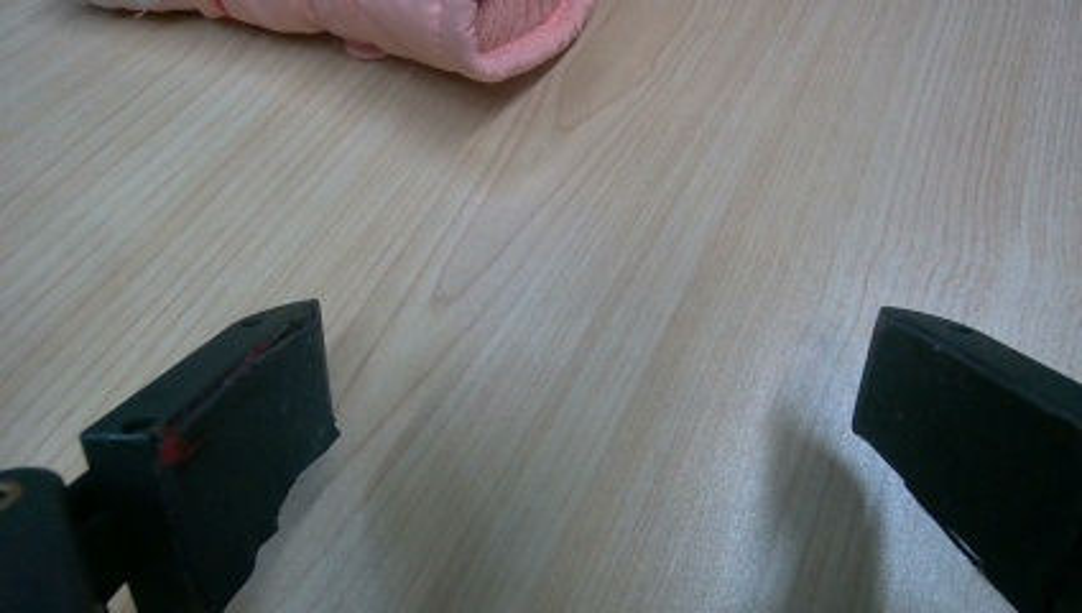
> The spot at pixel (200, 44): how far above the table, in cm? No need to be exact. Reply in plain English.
It's 0 centimetres up.
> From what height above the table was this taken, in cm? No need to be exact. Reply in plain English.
The camera is at 11 centimetres.
